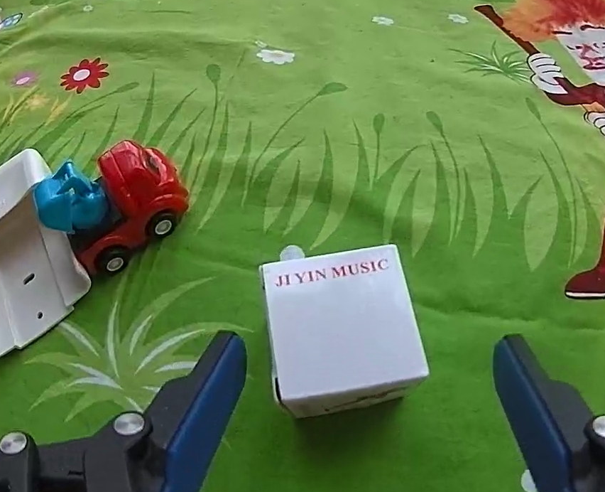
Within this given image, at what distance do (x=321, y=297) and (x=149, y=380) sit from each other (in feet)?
0.261

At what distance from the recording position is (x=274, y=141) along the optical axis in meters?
0.199

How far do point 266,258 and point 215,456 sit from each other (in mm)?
78

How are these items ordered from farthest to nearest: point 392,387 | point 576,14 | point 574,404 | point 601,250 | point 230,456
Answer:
point 576,14, point 601,250, point 230,456, point 392,387, point 574,404

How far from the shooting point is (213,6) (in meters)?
0.268

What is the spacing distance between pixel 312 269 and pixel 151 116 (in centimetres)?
14.4

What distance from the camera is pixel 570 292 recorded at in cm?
15.4

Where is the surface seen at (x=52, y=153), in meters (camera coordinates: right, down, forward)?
(-0.140, -0.047, 0.210)

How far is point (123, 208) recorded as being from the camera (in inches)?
6.33

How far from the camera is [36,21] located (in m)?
0.287

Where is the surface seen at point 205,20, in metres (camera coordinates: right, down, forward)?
(-0.069, -0.146, 0.258)

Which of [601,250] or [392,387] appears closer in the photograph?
[392,387]

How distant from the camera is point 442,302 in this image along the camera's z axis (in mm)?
159

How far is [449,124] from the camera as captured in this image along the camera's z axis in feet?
0.658

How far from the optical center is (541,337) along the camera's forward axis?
0.484 ft

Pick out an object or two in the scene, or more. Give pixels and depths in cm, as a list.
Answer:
- white cube box (339, 326): 11.6 cm

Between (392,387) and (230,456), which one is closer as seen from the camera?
(392,387)

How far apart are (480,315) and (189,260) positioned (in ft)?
0.381
